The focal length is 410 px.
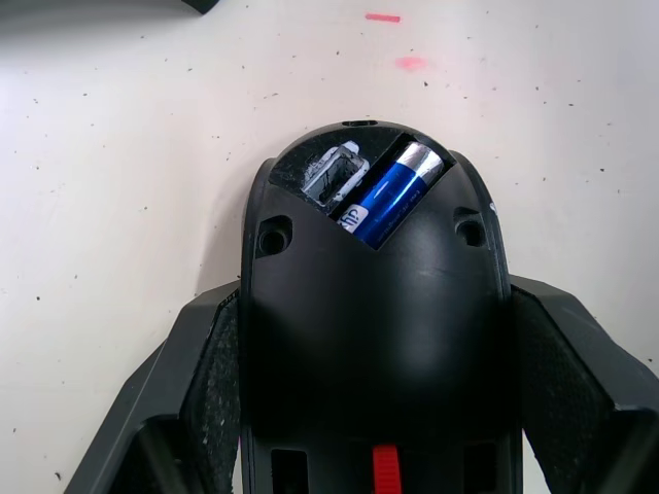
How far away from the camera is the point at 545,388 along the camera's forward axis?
2.75 inches

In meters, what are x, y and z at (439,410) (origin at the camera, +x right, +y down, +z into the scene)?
(0.021, 0.032, 0.078)

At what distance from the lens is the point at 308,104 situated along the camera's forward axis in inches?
4.76

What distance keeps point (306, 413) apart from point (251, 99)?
3.56 inches

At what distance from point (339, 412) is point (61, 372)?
72mm

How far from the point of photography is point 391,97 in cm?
12.1

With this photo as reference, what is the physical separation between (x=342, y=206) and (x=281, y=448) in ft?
0.168

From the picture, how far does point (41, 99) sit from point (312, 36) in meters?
0.087

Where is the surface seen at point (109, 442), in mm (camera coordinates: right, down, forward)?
(-30, 27, 55)

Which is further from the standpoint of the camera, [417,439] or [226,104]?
[226,104]

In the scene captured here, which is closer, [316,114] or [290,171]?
[290,171]

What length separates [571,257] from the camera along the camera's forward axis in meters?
0.104

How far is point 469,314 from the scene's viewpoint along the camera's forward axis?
81 millimetres

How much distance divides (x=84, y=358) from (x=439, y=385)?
0.085 m

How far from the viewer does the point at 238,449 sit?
0.082 metres

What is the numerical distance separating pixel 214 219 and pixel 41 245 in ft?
0.159

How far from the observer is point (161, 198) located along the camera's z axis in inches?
4.45

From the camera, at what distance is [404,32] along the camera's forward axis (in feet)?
0.419

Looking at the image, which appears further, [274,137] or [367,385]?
[274,137]

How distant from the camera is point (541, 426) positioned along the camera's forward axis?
0.236 ft

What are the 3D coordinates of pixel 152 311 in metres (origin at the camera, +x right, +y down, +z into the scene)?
(-0.045, 0.017, 0.104)
